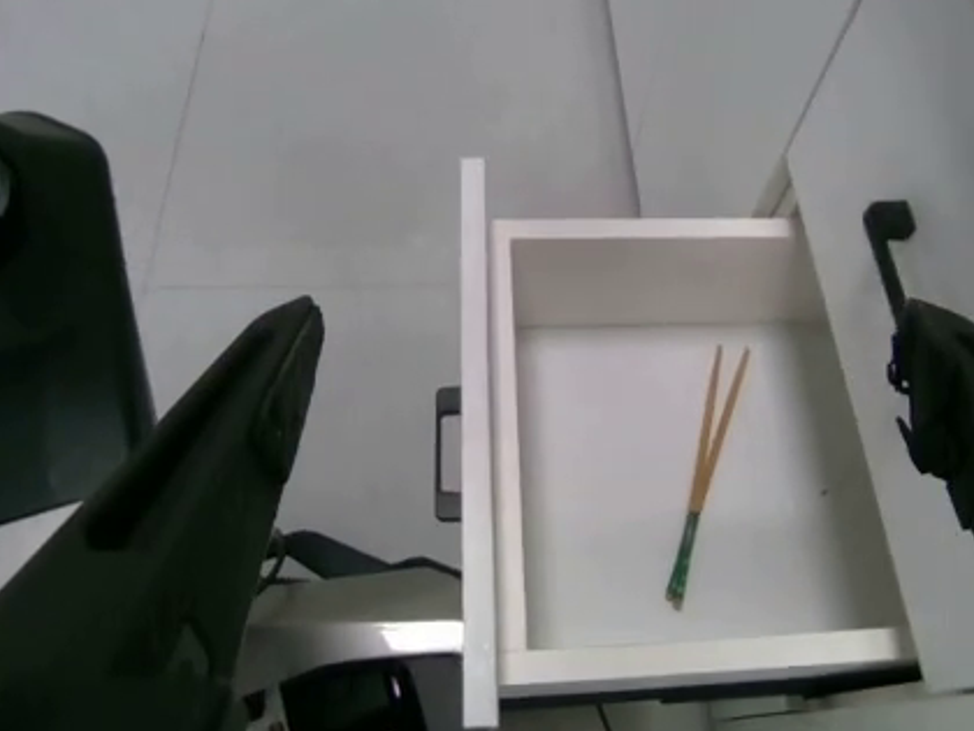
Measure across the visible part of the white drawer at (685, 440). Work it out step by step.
Actual size ~ 32.4 cm
Edges: (683, 221), (688, 683)
Size in the image = sqrt((688 - 683)**2 + (683 - 221)**2) = 462 px
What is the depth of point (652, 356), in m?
0.673
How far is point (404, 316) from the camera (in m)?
1.085
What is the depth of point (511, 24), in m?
1.345
